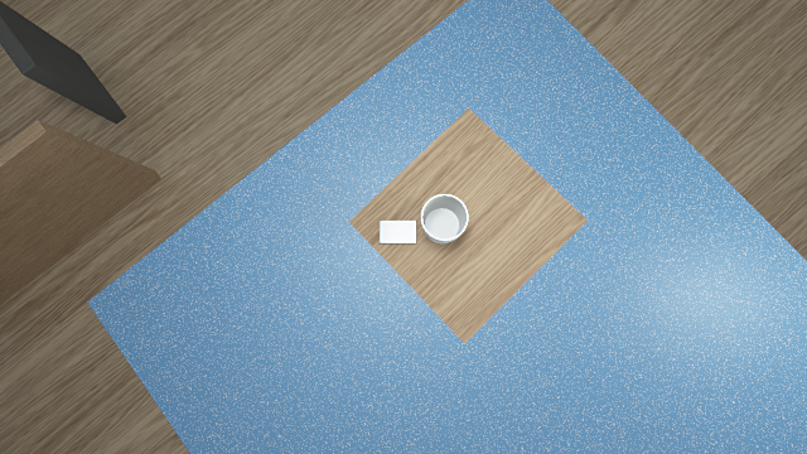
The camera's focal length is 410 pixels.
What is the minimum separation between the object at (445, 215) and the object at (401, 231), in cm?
1.2

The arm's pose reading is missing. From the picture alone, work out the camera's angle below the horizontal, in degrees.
82

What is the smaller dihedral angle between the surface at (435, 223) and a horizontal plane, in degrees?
0

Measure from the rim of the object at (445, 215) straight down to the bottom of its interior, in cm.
9.9

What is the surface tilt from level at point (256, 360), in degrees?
0

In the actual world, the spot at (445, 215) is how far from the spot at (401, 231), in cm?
9.5

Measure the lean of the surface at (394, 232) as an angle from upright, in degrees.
90

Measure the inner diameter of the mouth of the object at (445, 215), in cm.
7.7

